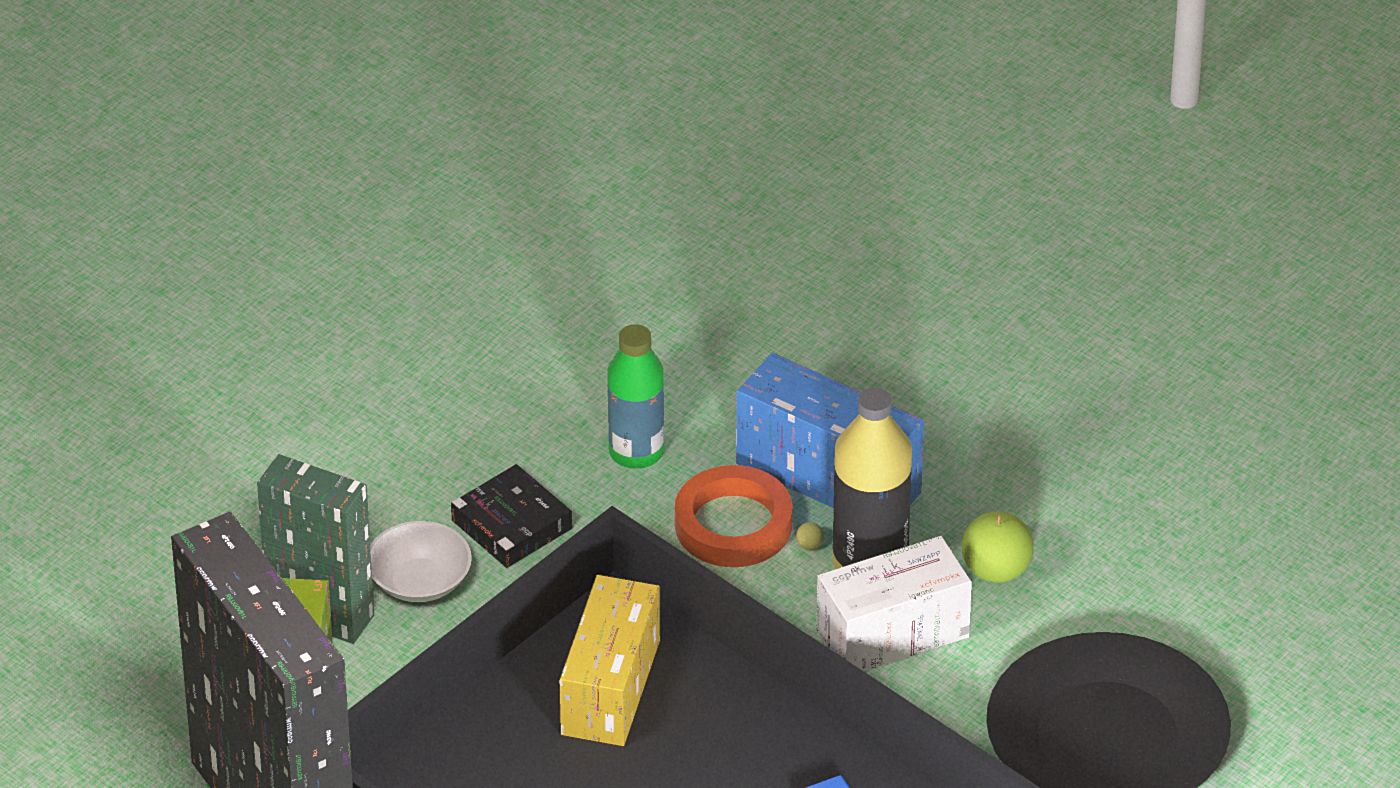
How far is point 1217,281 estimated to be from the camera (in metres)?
5.70

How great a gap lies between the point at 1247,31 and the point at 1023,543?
81.4 cm

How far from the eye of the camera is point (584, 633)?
17.275ft

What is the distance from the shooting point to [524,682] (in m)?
5.32

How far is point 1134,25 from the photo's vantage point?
19.597ft

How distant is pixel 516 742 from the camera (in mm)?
5272

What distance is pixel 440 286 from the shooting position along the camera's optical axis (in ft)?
18.70

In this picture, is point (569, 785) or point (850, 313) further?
point (850, 313)

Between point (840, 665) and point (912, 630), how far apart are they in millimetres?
112

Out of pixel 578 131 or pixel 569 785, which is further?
pixel 578 131

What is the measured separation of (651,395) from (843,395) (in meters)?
0.18

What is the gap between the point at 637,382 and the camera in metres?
5.45

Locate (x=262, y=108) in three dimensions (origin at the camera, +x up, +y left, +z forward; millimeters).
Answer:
(286, 438, 5884)

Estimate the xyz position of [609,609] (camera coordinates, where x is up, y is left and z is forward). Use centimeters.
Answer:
(-19.4, 8.1, 528.6)

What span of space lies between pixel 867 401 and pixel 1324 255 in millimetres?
651

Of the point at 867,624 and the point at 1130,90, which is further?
the point at 1130,90

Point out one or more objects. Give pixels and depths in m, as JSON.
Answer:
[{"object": "ball", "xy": [810, 535], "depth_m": 5.429}, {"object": "bottle", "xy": [635, 401], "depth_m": 5.460}]

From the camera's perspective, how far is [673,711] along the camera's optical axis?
5298mm
